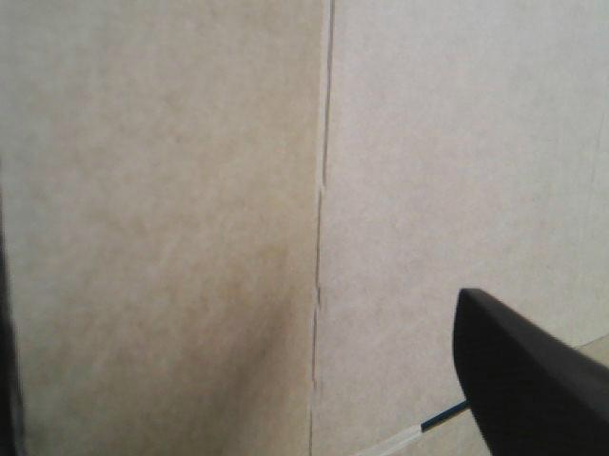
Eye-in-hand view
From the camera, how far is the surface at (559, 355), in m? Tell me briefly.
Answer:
0.084 metres, roughly.
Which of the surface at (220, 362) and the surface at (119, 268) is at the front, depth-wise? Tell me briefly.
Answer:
the surface at (119, 268)
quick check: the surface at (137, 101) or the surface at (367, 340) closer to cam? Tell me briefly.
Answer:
Closer: the surface at (137, 101)
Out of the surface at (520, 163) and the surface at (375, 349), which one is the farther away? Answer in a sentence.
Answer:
That's the surface at (520, 163).
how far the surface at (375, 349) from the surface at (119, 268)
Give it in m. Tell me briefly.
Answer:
Straight line: 0.104 metres.
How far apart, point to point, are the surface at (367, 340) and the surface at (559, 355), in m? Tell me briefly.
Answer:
Roughly 0.098 metres in a straight line.
